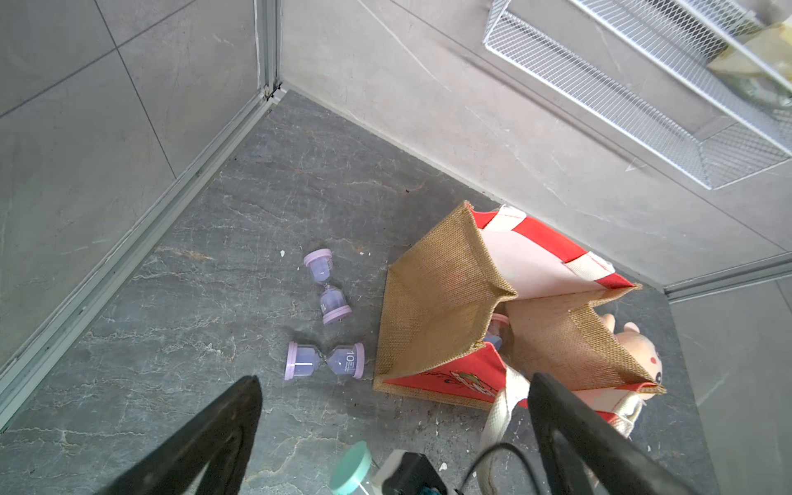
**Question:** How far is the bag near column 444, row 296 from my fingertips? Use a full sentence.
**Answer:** Measured from the fingertips, the bag is 266 millimeters away.

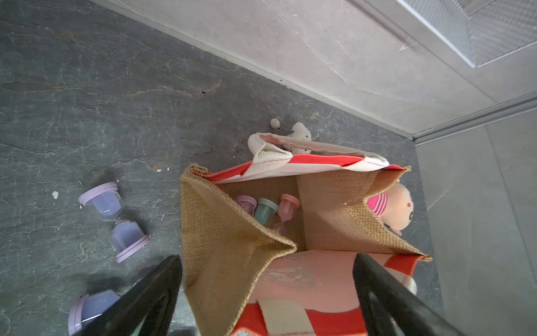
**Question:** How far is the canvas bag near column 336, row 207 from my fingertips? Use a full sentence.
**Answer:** Measured from the fingertips, the canvas bag near column 336, row 207 is 185 millimeters away.

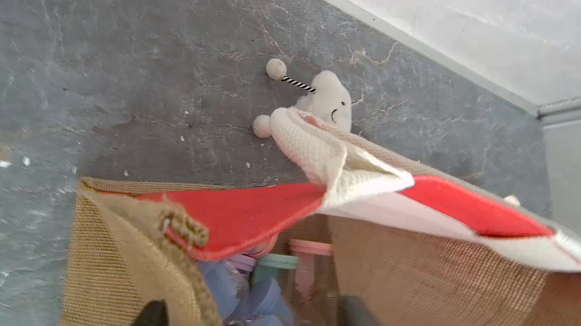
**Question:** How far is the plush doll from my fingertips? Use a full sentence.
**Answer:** Measured from the fingertips, the plush doll is 297 millimeters away.

